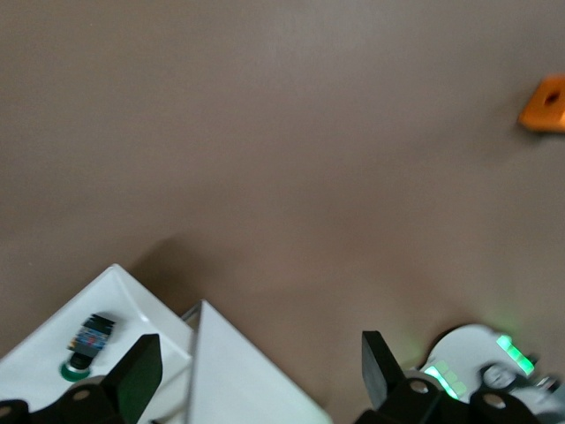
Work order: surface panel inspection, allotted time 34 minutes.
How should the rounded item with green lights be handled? Grip it gently and avoid pressing hard on its lit parts.
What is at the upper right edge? An orange block-like piece with a dark hole
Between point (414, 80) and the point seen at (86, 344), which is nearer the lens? point seen at (86, 344)
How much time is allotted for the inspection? The inspection is allotted 34 minutes.
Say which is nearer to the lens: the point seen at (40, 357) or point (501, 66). point seen at (40, 357)
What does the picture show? Dark gripper fingers over a brown surface, with white angular pieces at lower left, a rounded white item with green lights at lower right, and an orange piece at upper right.
